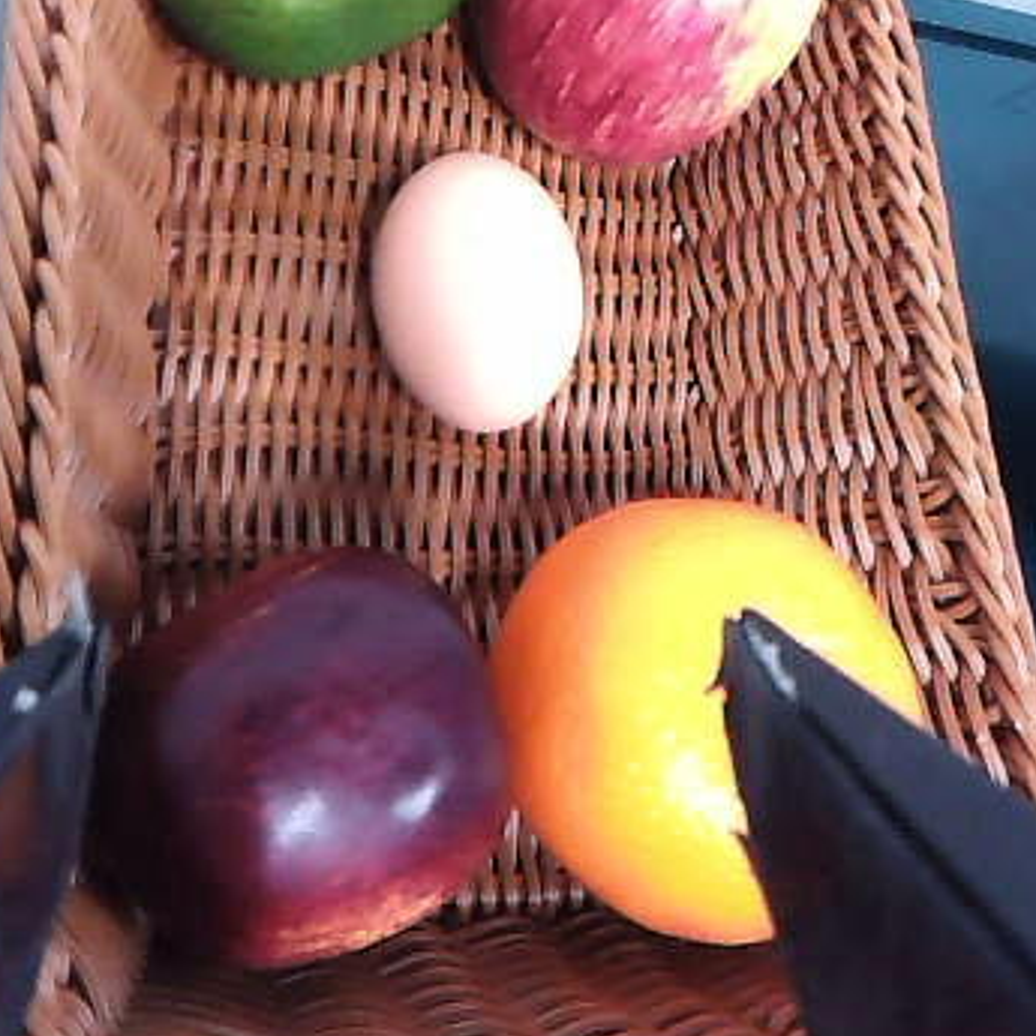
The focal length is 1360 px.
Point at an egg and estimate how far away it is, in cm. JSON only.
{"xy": [478, 262], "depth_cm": 27.0}
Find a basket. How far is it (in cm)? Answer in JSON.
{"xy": [196, 412], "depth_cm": 27.7}
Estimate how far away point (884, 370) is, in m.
0.292
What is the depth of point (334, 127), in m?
0.312
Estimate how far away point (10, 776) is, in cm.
10.1
